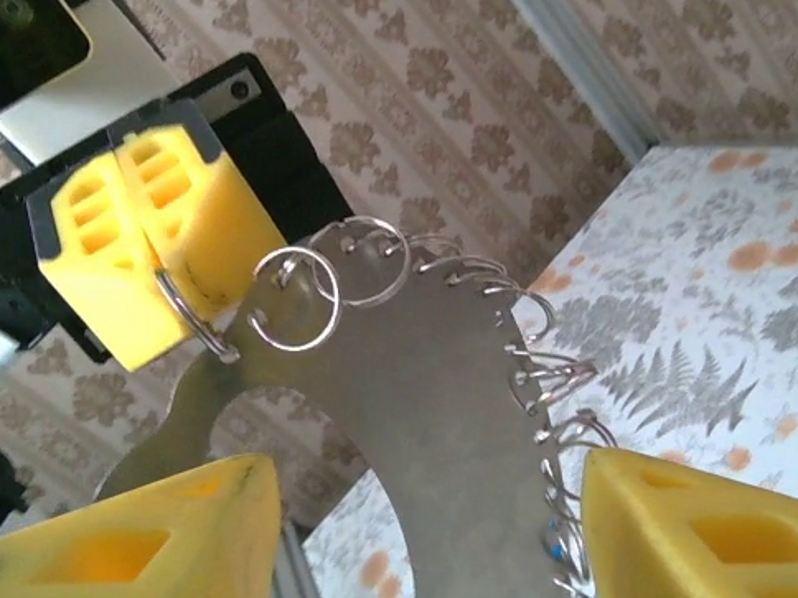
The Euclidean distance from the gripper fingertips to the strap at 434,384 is 6.6 cm.
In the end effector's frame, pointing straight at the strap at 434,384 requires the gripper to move down.
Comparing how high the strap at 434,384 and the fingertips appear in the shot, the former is higher.
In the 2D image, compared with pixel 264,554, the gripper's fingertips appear higher.
